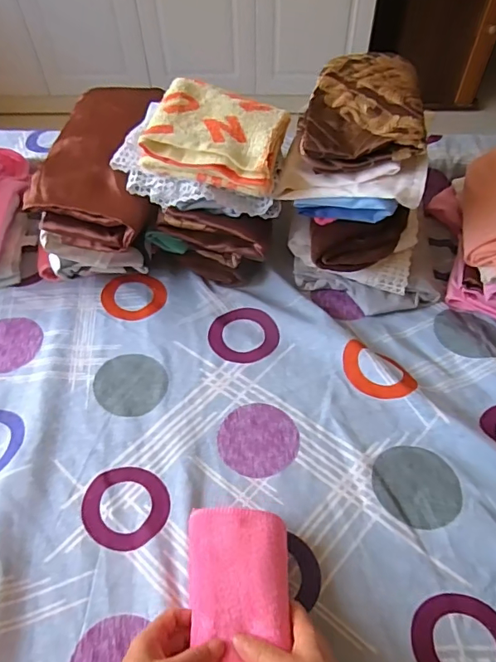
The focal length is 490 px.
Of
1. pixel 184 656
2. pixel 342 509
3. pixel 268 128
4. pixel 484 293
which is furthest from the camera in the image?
pixel 484 293

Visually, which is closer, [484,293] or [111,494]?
[111,494]

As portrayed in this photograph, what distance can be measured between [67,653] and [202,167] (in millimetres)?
513

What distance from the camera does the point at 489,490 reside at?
535mm

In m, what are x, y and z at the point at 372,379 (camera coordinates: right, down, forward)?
(0.156, 0.061, 0.608)

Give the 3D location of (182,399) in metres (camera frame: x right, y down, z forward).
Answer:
(-0.083, 0.086, 0.609)

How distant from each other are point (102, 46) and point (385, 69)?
1231mm

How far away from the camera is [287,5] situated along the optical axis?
140.5cm

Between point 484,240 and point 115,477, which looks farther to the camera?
point 484,240

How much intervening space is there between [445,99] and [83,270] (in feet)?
4.526

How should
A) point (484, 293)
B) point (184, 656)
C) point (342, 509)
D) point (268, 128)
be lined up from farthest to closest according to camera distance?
point (484, 293), point (268, 128), point (342, 509), point (184, 656)

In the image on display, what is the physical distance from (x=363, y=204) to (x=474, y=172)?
0.837 ft

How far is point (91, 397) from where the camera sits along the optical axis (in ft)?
2.007

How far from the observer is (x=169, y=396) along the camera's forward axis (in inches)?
24.05

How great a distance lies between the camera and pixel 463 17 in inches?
53.99

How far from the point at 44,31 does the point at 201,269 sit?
1.266m

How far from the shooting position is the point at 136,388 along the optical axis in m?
0.621

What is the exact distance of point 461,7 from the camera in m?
1.346

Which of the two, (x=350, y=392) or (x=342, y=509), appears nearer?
(x=342, y=509)

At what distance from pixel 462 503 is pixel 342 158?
403 mm

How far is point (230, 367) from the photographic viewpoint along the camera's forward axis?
63.9cm

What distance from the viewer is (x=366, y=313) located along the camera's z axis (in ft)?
2.224

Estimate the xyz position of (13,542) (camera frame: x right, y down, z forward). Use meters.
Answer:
(-0.244, 0.220, 0.505)
